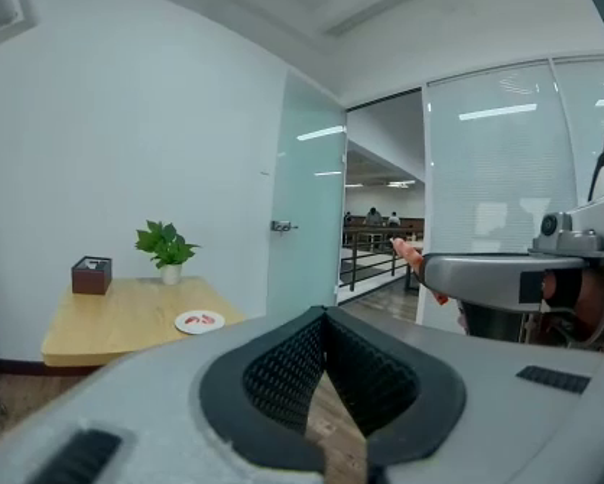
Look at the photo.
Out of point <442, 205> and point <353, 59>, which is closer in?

Point <442, 205>

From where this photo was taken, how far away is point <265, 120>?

Around 1.55 m

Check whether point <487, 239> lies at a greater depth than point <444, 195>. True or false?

False

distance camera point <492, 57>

Around 1.00 m

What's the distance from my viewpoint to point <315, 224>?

Around 2.01 m

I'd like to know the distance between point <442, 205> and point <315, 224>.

Around 1.11 m

